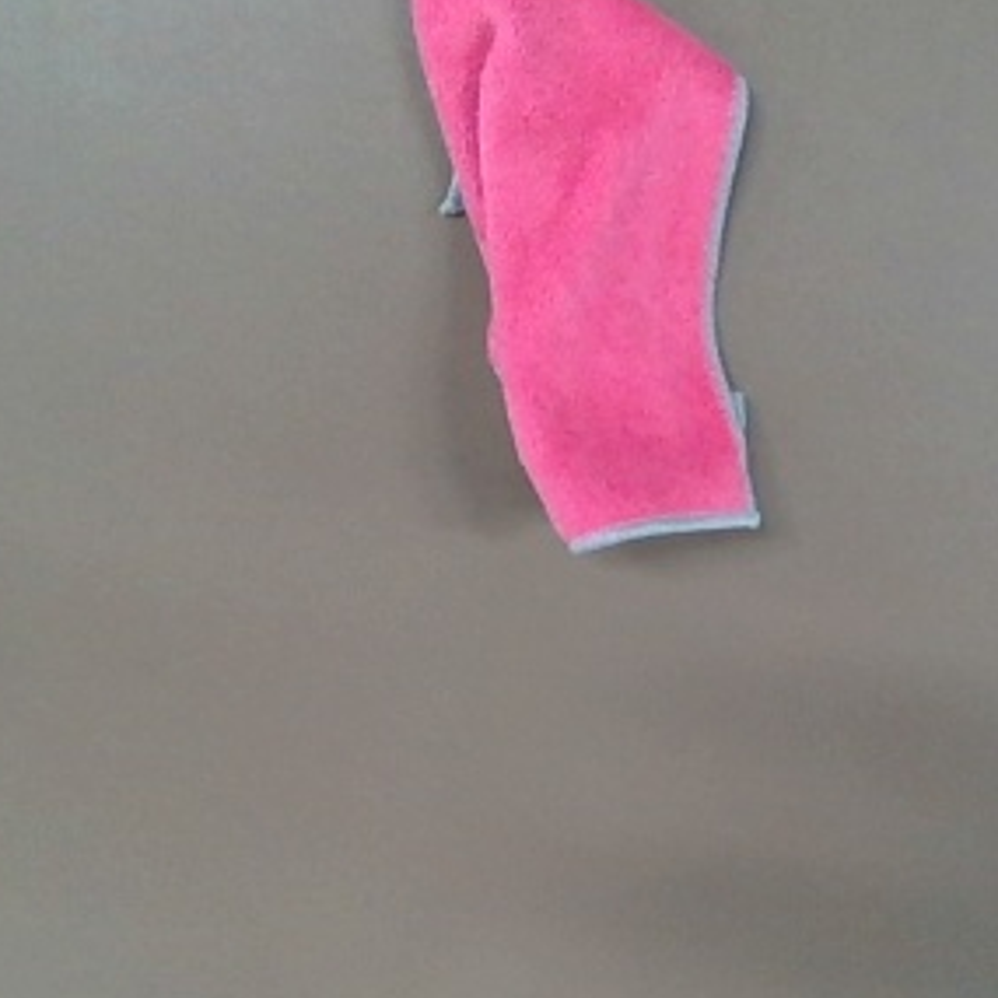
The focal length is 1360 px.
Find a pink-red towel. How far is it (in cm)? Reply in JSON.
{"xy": [590, 117], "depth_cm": 48.6}
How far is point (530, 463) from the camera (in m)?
0.492
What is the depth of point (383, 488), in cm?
54.5
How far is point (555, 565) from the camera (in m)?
0.552
